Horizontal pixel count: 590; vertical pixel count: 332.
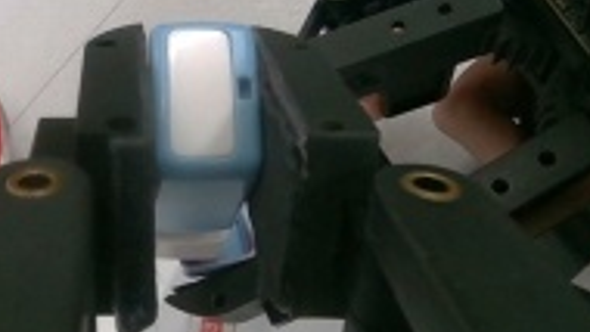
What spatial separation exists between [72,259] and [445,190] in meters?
0.045

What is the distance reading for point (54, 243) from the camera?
66 millimetres

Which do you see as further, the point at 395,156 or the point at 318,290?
the point at 395,156

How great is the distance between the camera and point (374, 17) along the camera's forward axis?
157 millimetres

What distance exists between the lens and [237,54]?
0.350 feet

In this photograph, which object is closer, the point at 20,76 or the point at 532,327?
the point at 532,327

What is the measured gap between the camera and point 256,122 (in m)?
0.104

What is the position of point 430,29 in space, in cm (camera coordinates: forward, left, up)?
(15.4, -2.8, 3.0)

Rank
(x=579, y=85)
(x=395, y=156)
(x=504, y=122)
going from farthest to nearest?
(x=395, y=156), (x=504, y=122), (x=579, y=85)

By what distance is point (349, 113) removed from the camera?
9.1 cm

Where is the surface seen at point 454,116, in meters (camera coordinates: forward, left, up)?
(0.204, -0.043, 0.014)

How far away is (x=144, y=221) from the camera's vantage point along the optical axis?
8.7 centimetres

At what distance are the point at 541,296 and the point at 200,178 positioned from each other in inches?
1.98

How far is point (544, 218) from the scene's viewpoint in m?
0.144

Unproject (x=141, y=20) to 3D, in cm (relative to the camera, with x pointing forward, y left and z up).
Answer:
(25.4, 5.9, 5.7)

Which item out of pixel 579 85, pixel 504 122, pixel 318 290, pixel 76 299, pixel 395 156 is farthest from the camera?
pixel 395 156

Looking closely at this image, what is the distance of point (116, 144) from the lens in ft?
0.271

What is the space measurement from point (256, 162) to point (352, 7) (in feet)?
0.233

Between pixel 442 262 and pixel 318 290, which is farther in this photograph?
pixel 318 290

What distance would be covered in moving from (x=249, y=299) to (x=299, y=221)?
2.12 inches

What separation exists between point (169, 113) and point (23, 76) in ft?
0.480

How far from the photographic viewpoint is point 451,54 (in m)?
0.163

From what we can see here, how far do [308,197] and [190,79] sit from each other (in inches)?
1.13
